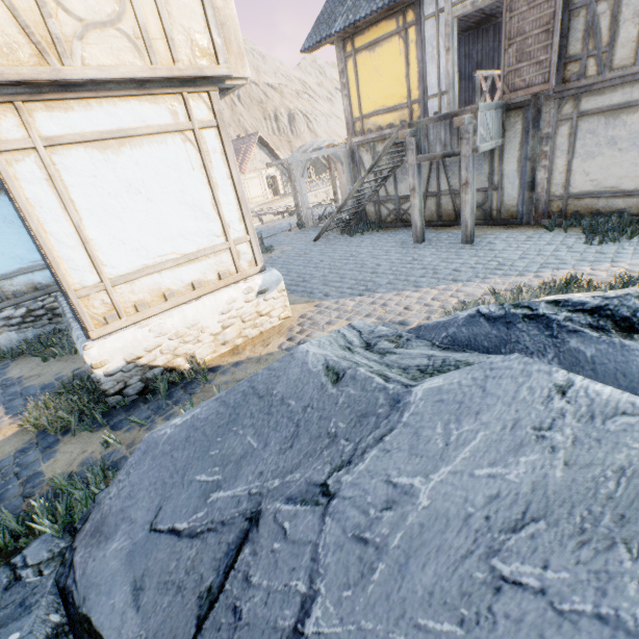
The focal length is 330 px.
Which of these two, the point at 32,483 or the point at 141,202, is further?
the point at 141,202

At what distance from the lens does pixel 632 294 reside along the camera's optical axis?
1.95 m

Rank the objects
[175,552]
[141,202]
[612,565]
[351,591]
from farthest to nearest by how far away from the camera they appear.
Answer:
[141,202] → [175,552] → [351,591] → [612,565]

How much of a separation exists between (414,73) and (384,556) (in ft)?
37.9

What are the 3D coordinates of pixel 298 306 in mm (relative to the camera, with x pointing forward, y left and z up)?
(7038, 455, 273)

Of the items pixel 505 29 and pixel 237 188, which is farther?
pixel 505 29

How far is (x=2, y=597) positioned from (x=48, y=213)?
3916 mm

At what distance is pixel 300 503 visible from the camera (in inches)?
66.9

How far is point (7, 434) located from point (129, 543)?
416cm

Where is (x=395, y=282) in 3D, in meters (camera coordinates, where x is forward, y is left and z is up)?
(7.20, -1.64, 0.79)

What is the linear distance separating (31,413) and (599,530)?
21.2ft

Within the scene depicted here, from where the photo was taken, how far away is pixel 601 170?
7.72 m

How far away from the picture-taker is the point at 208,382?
501cm

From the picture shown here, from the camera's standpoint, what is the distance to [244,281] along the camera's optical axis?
5898 mm

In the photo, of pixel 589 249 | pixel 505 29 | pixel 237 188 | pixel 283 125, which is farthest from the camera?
pixel 283 125

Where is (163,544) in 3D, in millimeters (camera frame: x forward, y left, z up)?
(2051, 967, -1399)

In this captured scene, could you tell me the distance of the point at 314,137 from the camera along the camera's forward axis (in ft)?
242

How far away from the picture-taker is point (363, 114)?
1098 centimetres

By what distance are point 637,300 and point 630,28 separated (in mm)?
8377

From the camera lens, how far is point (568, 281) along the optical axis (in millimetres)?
5246

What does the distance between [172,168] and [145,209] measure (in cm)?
75

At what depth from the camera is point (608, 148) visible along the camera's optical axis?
7.48 meters

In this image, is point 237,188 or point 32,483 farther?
point 237,188
